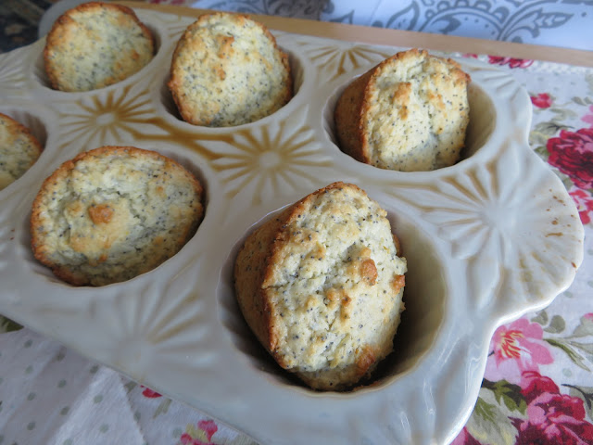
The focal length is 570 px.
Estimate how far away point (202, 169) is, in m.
0.24
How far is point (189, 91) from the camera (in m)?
0.26
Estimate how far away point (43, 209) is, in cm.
22.5
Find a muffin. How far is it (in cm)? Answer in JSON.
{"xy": [323, 286], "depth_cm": 18.7}
